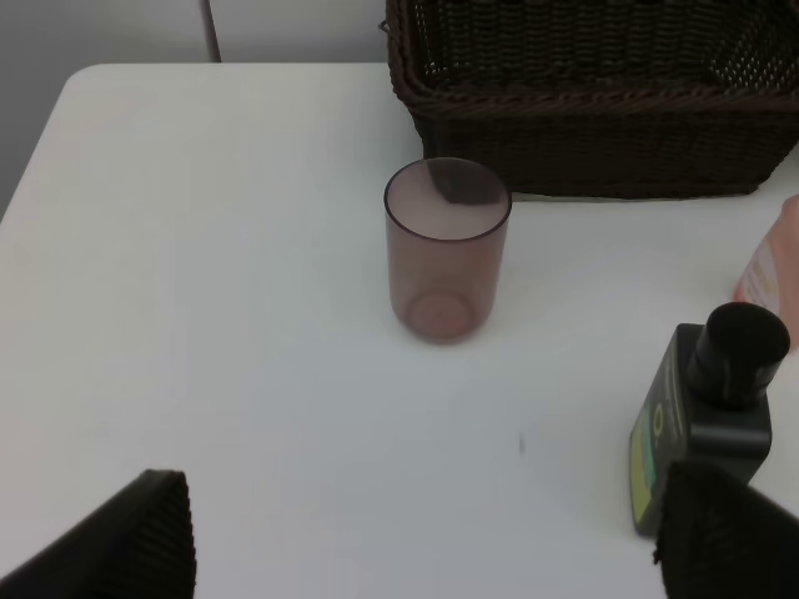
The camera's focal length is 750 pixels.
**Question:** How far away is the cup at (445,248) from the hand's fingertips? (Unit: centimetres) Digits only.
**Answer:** 28

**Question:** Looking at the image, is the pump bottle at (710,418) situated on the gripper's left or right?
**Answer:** right

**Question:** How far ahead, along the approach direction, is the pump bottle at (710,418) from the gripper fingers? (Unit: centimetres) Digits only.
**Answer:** 16

